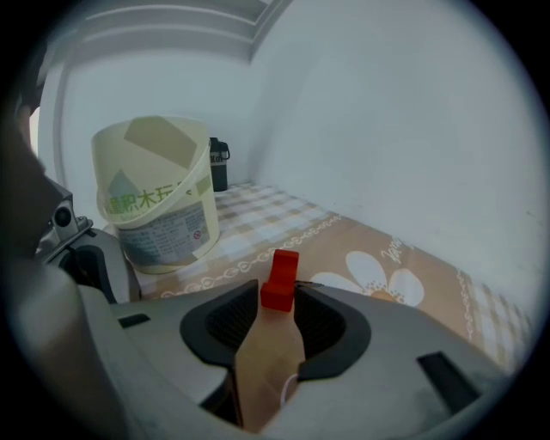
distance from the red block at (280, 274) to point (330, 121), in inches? approx 15.2 in
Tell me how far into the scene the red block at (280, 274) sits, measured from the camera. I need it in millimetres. Roughly 138 mm from the viewpoint.
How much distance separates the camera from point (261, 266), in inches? 6.6 in.
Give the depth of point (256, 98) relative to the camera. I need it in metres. The depth is 0.487 m.
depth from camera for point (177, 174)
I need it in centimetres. That's 11.9 cm.
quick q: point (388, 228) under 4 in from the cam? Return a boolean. false
